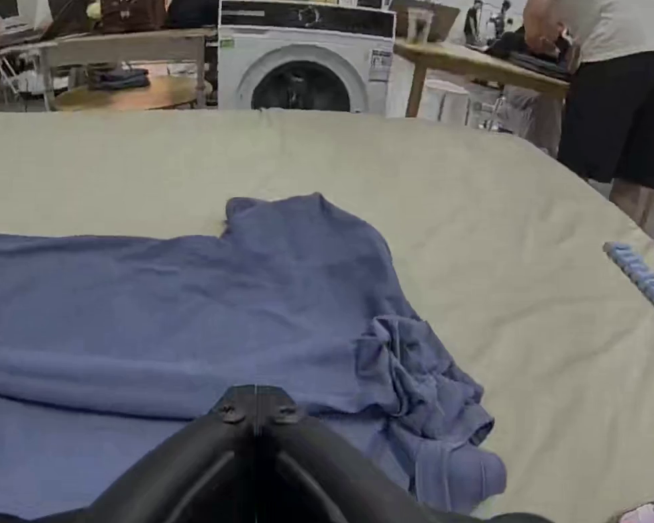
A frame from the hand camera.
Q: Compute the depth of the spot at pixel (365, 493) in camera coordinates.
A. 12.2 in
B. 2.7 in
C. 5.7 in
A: B.
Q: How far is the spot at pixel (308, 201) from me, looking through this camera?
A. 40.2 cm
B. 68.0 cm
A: A.
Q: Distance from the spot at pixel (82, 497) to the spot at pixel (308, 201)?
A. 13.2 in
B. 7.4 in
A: A.
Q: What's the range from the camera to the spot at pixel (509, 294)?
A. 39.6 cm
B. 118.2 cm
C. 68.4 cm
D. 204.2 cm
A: A.
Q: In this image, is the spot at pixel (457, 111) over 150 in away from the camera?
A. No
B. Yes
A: A.
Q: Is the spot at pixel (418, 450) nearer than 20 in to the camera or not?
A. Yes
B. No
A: A.
